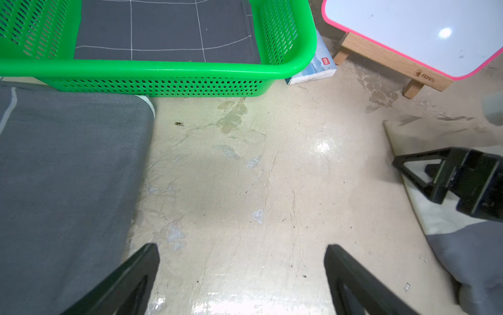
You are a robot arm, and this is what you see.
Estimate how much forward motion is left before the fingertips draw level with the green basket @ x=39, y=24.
The green basket @ x=39, y=24: 21.2 cm.

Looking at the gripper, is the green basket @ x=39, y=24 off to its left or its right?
I'd say left.

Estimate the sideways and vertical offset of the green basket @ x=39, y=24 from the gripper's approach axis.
It's 26.7 cm left and 12.5 cm up.

